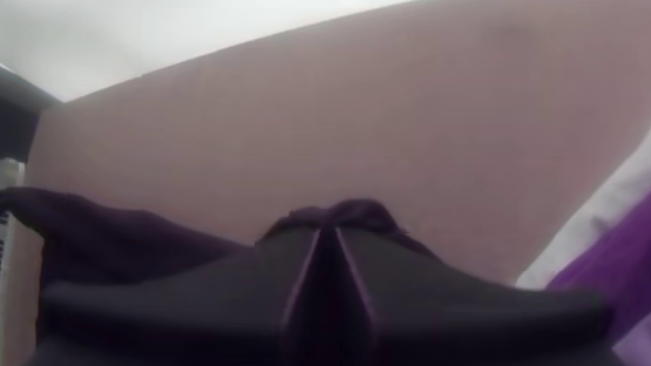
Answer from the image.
Measured from the camera, the surface at <569, 181> is 18cm away.
From the viewpoint of this photo, the surface at <535, 215> is 18cm away.
Of the surface at <256, 351> and the surface at <582, 161>, the camera is farther from the surface at <582, 161>.
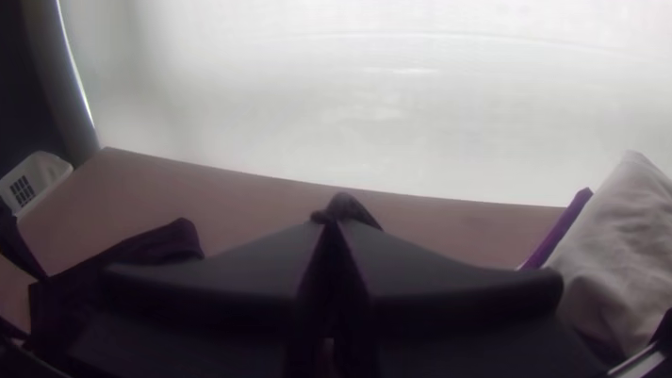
Measured from the camera, the surface at <216, 175> is 56cm away.
From the viewpoint of this photo, the surface at <490, 244> is 37cm away.
Of the surface at <409, 171> and the surface at <87, 254>, the camera is farther from the surface at <409, 171>.
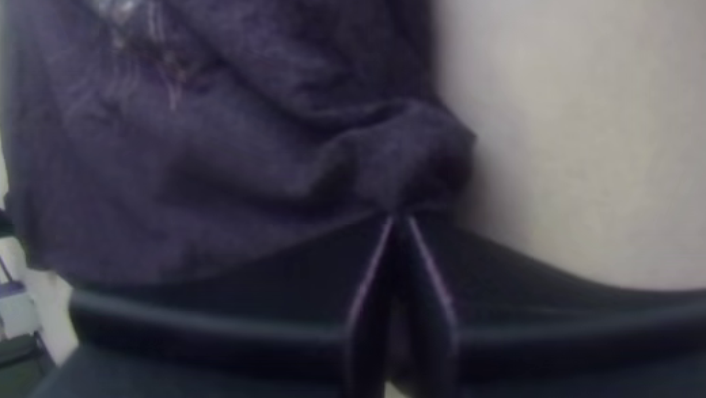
Measured from the camera, the surface at <103, 232> is 28cm away.
From the viewpoint of this photo, the surface at <646, 262> is 12cm away.
Of the surface at <671, 71> and the surface at <326, 182>, the camera is farther from the surface at <326, 182>.
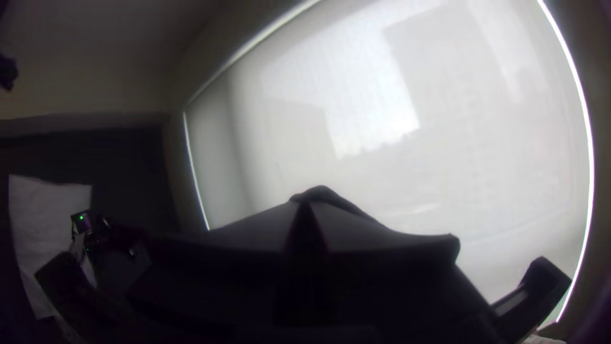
Measured from the camera, the surface at <165, 75> is 138cm away.
From the viewpoint of this photo, the surface at <387, 53> is 61cm away.
Of the surface at <245, 39> and the surface at <191, 190>, the camera is farther from the surface at <191, 190>.
